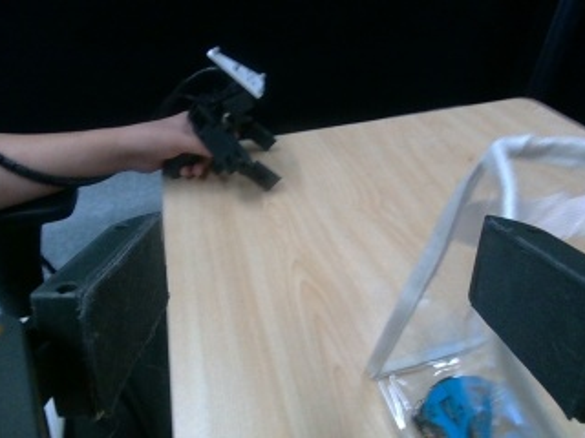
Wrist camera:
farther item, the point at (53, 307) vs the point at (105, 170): The point at (105, 170)
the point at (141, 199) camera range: 1457 millimetres
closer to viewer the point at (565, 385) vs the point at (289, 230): The point at (565, 385)
